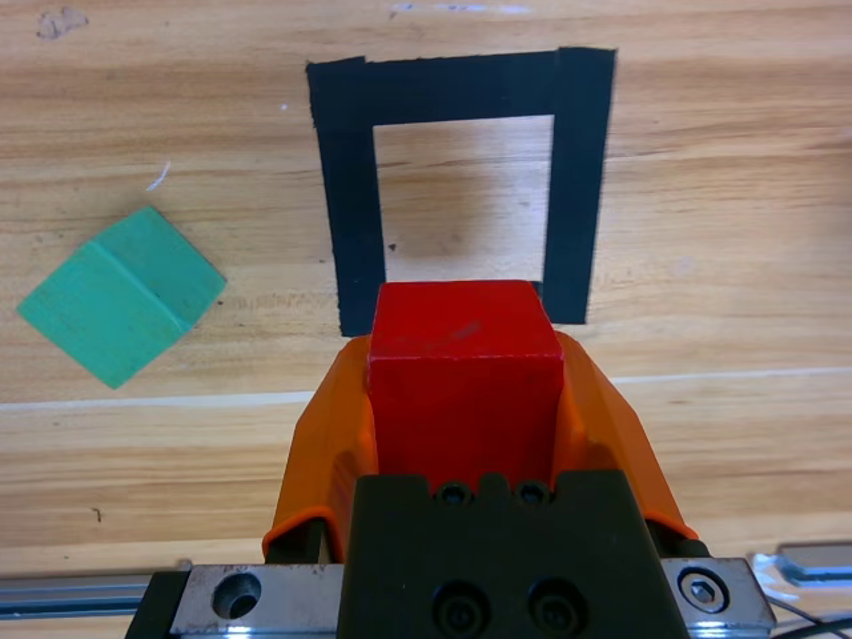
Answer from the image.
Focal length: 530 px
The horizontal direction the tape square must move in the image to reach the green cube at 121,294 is left.
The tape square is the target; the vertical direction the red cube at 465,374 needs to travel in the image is up.
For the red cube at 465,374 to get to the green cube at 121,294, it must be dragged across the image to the left.
